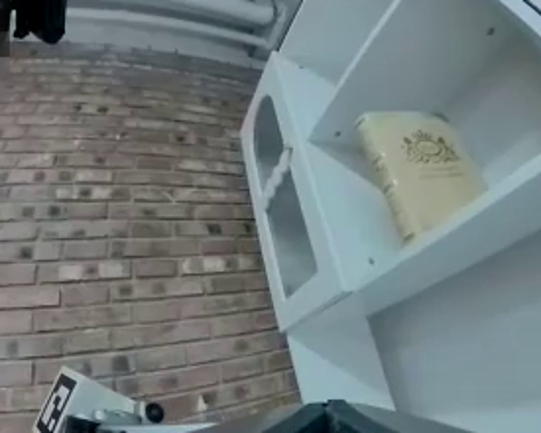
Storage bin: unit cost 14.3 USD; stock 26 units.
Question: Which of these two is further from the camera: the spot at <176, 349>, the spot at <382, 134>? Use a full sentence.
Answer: Of the spot at <176, 349> and the spot at <382, 134>, the more distant from the viewpoint is the spot at <176, 349>.

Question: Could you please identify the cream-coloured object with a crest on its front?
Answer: It is a book.

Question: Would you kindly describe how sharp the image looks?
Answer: The image looks rather soft and slightly blurry, with little fine detail.

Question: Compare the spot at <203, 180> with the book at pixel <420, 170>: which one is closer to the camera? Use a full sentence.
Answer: Between the spot at <203, 180> and the book at pixel <420, 170>, the one that comes first in depth is the book at pixel <420, 170>.

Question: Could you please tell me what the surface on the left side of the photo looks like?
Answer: It has a pattern of brownish bricks with lighter joints between them.

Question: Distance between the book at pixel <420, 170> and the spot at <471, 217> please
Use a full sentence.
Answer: The book at pixel <420, 170> and the spot at <471, 217> are 139 mm apart.

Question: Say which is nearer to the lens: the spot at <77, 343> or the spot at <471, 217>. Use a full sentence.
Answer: The nearer to the camera, of the spot at <77, 343> and the spot at <471, 217>, is the spot at <471, 217>.

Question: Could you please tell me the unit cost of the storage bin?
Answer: The unit cost of the storage bin is 14.3 USD.

